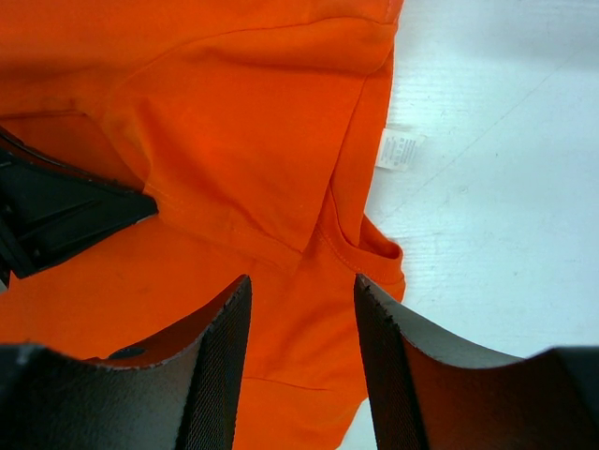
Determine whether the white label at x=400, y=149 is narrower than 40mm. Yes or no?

Yes

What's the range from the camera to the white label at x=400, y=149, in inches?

About 9.5in from the camera.

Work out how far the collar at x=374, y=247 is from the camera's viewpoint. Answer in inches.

Depth: 10.6in.

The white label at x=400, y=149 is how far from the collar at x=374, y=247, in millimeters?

It's about 71mm.

